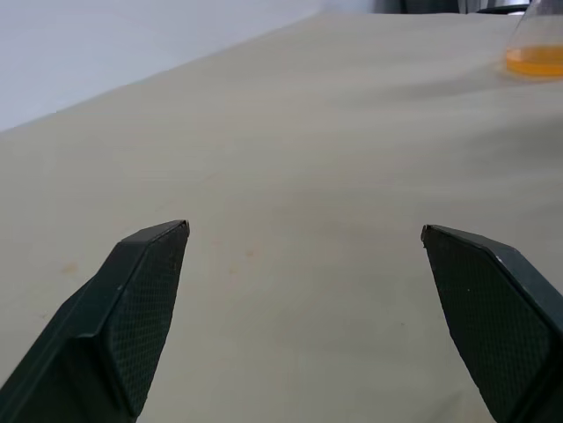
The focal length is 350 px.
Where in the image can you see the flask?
(533, 25)

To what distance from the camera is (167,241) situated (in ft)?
0.279

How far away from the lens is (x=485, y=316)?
7.2cm

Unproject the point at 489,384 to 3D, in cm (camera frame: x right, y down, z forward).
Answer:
(4.3, 3.5, 7.0)

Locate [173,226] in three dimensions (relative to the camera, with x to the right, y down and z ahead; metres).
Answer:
(-0.028, 0.004, 0.092)

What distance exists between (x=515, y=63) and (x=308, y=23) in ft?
1.884

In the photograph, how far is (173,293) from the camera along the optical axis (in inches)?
3.51

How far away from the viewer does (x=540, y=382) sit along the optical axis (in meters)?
0.059

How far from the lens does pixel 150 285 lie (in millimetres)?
73

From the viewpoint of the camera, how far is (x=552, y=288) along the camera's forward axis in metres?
0.064

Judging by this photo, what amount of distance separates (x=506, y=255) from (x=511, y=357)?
0.066ft

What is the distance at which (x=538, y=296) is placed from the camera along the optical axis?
0.204 feet

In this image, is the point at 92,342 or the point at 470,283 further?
the point at 470,283

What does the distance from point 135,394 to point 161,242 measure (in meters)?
0.032

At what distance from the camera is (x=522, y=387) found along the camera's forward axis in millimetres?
62
